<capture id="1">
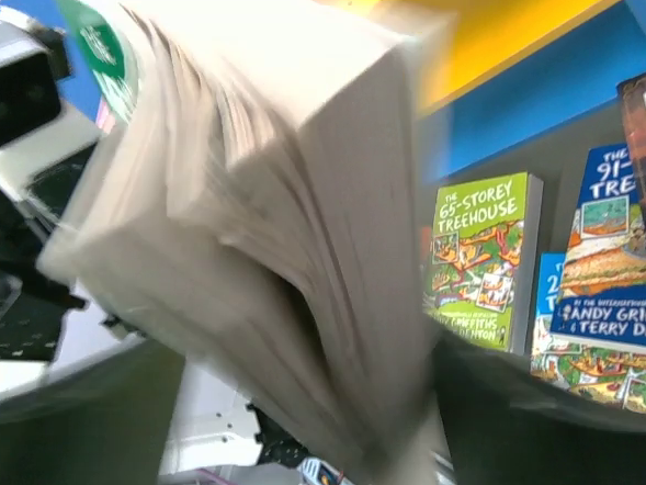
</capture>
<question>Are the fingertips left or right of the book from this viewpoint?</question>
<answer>Left</answer>
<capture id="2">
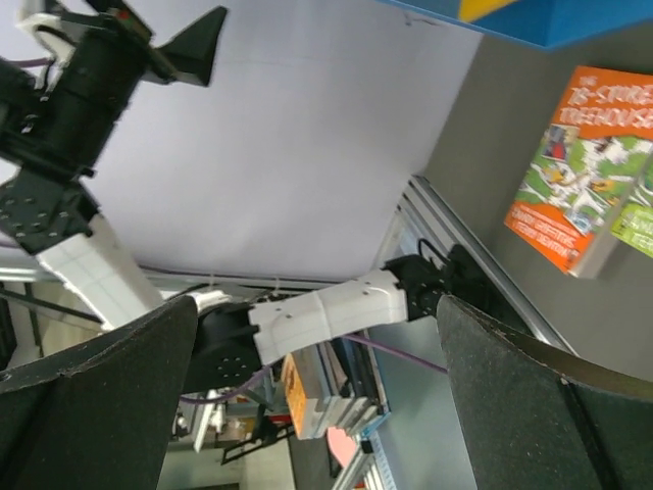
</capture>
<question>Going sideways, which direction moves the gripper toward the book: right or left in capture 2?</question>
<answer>Right</answer>
